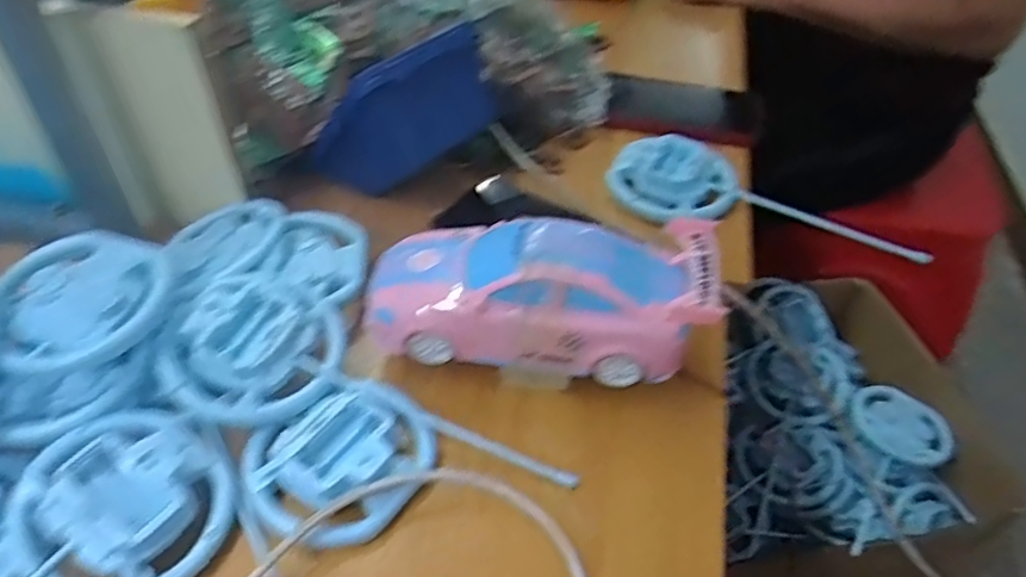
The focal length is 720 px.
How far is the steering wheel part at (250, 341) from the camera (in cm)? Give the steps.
Opposite edges: (157, 350), (345, 350)
Real size ≈ 11.2 cm
Size in the image = 345 − 157 = 188 px
Distance = focal length × real size / size in the image = 720 × 11.2 / 188 = 42.9 cm
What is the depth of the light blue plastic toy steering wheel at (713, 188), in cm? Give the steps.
Opposite edges: (622, 204), (929, 253)
Real size ≈ 24.7 cm
Size in the image = √((929 − 622)² + (253 − 204)²) = 311 px
Distance = focal length × real size / size in the image = 720 × 24.7 / 311 = 57.2 cm
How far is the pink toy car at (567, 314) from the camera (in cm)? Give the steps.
Opposite edges: (364, 302), (725, 307)
Real size ≈ 21.8 cm
Size in the image = √((725 − 364)² + (307 − 302)²) = 361 px
Distance = focal length × real size / size in the image = 720 × 21.8 / 361 = 43.5 cm
